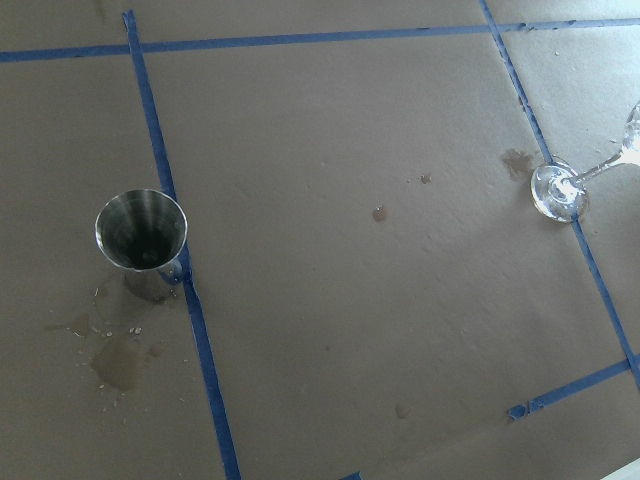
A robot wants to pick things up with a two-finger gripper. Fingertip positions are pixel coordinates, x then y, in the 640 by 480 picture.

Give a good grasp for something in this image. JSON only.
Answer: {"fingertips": [[64, 244], [217, 221]]}

